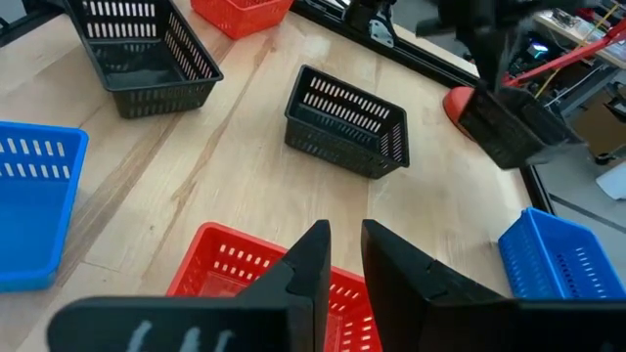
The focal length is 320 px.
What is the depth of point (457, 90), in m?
0.60
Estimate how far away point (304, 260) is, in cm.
7.3
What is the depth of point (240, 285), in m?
0.26
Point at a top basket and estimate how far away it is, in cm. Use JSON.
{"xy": [157, 69], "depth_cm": 37.6}
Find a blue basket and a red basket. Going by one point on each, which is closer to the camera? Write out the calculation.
Blue basket: at (565, 272), depth ≈ 41.9 cm
Red basket: at (229, 257), depth ≈ 24.1 cm
Depths: 24.1 < 41.9
Closer: red basket
